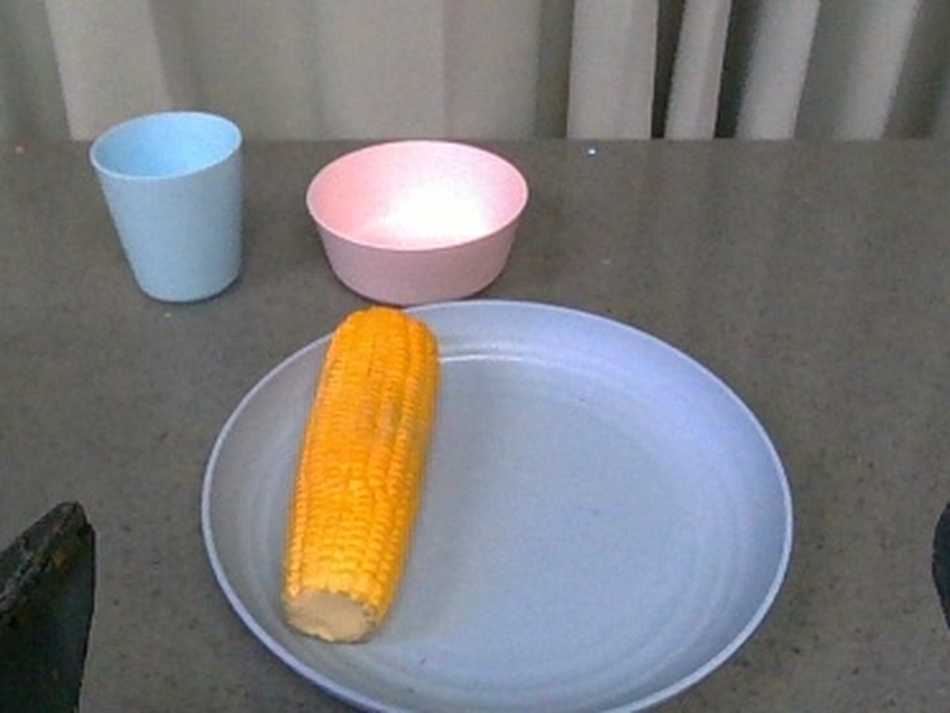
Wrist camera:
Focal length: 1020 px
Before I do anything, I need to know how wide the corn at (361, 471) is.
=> 4.6 cm
